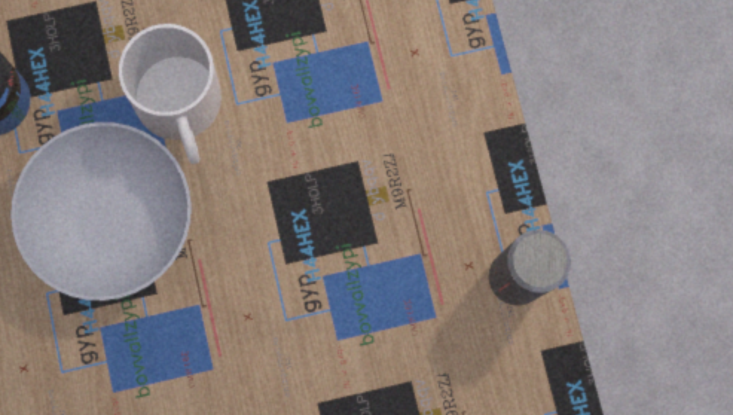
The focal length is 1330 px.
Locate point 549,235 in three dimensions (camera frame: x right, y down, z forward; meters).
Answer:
(0.154, 0.024, 1.124)

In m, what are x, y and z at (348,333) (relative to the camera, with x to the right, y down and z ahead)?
(-0.017, 0.117, 1.238)

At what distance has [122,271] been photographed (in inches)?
48.28

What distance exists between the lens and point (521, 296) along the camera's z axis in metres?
1.171

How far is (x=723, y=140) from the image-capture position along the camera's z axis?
216.3 cm

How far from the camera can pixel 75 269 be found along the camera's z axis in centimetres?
122.0

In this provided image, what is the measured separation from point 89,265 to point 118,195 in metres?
0.071

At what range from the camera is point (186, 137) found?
3.846 feet

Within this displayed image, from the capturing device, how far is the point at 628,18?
2.190 meters

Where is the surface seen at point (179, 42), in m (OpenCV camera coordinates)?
(-0.173, -0.153, 1.218)

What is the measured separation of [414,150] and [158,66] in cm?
25.9

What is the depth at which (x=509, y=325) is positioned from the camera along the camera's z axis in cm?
124.5

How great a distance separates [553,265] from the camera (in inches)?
44.11

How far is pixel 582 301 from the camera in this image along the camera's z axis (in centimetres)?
211.2
